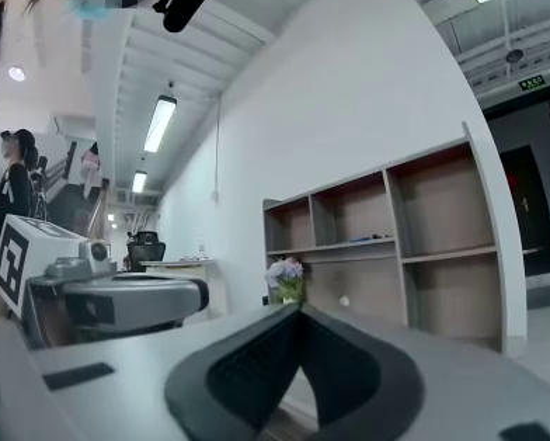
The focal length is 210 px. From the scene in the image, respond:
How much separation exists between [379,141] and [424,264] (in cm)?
48.4

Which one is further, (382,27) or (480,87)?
(480,87)

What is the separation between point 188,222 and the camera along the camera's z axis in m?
2.695

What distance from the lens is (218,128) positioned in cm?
213.2

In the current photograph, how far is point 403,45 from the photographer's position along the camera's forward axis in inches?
23.76

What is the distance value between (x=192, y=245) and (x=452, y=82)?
2.663 metres

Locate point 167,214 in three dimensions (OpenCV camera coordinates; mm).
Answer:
(-2056, -100, 3956)

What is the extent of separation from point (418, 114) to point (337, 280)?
722 millimetres

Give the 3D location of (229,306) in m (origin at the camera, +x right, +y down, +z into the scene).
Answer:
(-0.379, 0.696, 1.685)

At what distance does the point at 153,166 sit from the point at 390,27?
434.9 cm

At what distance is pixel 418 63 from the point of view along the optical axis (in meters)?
0.564

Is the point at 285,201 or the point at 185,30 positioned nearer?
the point at 285,201

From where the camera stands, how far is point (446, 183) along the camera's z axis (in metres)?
0.512

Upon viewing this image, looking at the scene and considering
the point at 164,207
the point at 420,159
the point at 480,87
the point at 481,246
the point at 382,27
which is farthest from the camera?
the point at 164,207

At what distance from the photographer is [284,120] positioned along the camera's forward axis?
1.210 m

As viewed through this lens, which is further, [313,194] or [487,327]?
[313,194]

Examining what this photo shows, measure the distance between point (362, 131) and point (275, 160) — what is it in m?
0.595

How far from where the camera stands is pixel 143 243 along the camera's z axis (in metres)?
2.739

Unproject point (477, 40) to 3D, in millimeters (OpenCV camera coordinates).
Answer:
(1964, -1823, 1081)

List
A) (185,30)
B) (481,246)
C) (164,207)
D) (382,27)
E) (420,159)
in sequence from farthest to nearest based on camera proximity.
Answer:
(164,207) → (185,30) → (382,27) → (420,159) → (481,246)

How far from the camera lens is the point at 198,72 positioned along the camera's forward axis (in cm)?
192.0

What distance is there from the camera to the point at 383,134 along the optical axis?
0.698 metres

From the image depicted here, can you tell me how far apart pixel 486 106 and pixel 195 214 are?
4.255 metres
